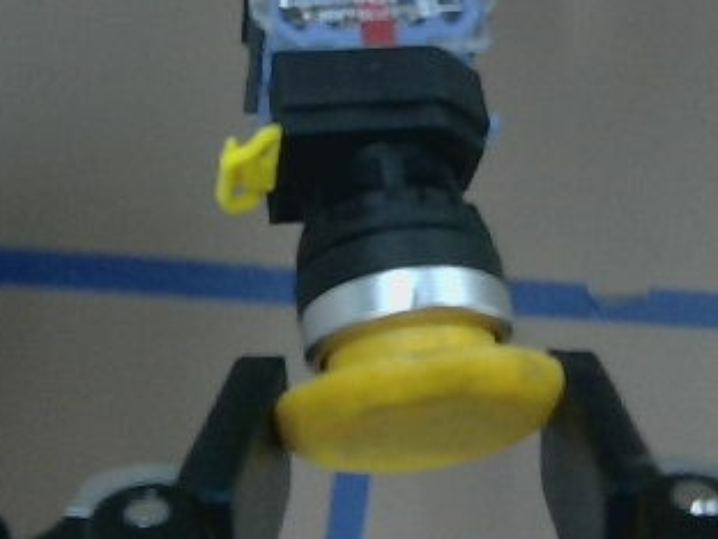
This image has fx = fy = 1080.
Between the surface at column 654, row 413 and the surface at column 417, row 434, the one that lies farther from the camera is the surface at column 654, row 413.
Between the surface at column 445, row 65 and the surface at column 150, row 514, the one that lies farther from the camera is the surface at column 445, row 65.
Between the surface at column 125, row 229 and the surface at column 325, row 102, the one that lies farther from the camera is the surface at column 125, row 229.
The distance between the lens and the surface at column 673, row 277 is 268 millimeters.
